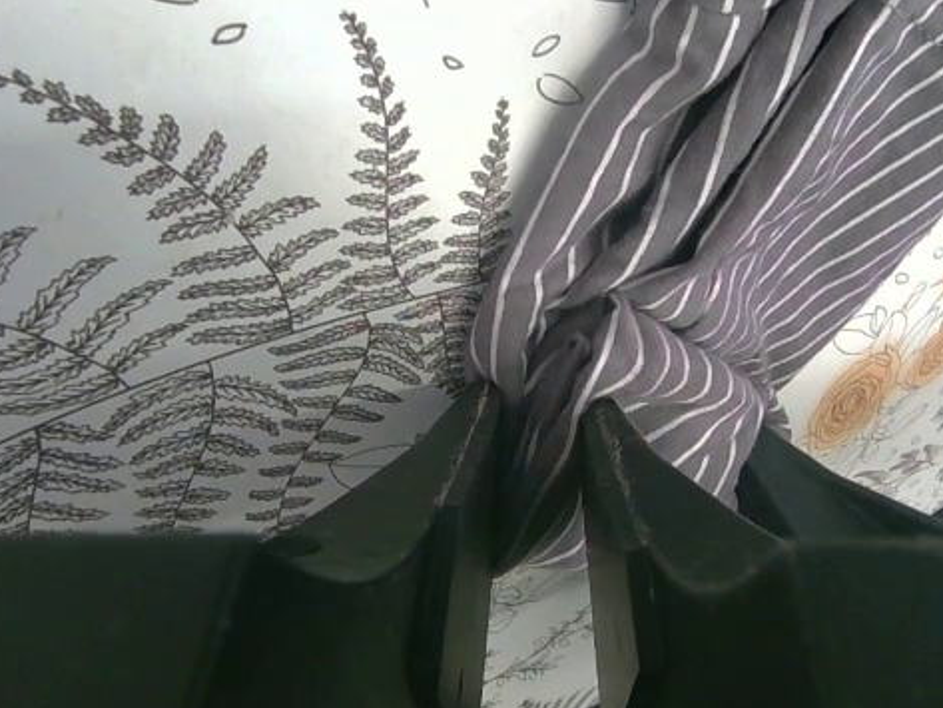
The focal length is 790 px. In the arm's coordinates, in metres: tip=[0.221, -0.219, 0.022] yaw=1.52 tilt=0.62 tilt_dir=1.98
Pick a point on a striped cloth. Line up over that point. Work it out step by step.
Striped cloth: pixel (846, 40)
Going straight down, the gripper lands at: (537, 402)
Error right in the picture ≈ 0.049 m
Error up in the picture ≈ 0.064 m
Picture right, in the arm's axes = (cos(yaw), sin(yaw)) = (cos(1.52), sin(1.52)) = (0.051, 0.999)
Picture up, in the arm's axes = (-sin(yaw), cos(yaw)) = (-0.999, 0.051)
Move = error right * picture right + error up * picture up = 0.049 * (0.051, 0.999) + 0.064 * (-0.999, 0.051) = (-0.061, 0.052) m
Target = tip + move = (0.221, -0.219) + (-0.061, 0.052) = (0.160, -0.167) m
Length of the move = sqrt((-0.061)^2 + 0.052^2) = 0.080 m
Lined up to begin with (within 0.02 m)? 0.080 >= 0.02, so no
